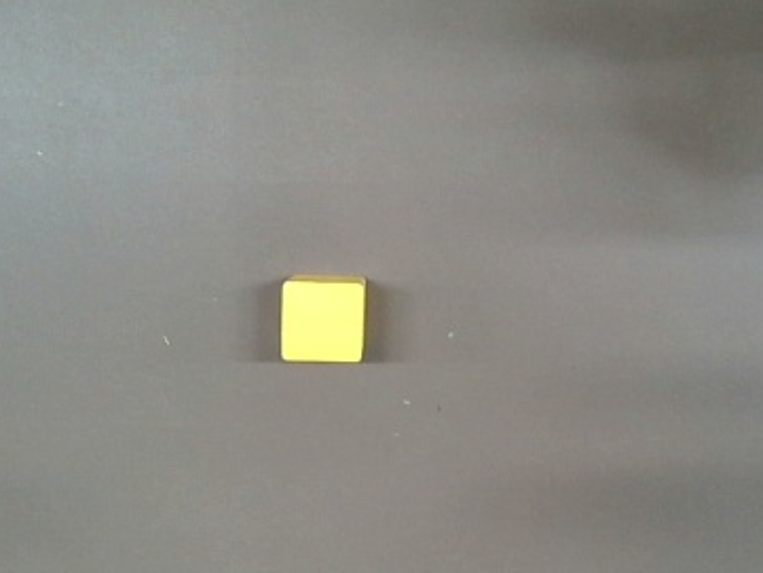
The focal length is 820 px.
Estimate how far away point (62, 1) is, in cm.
50.9
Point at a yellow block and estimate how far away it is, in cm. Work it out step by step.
Pixel: (320, 305)
Edge pixels: (282, 319), (364, 319)
Size in the image = 364 - 282 = 82 px
Physical size ≈ 5.1 cm
Depth = focal length × physical size / size in the image = 820 × 5.1 / 82 = 51.0 cm
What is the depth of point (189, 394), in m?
0.56
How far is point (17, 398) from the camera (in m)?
0.56
